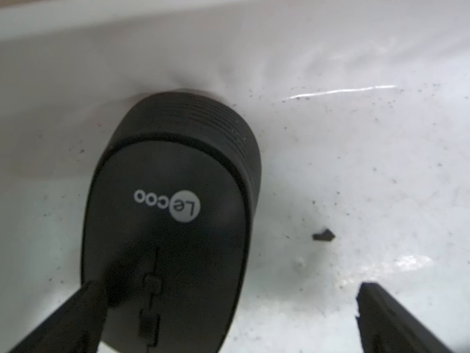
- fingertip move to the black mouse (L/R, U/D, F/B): left by 1.8 cm, up by 4.0 cm and forward by 0.5 cm
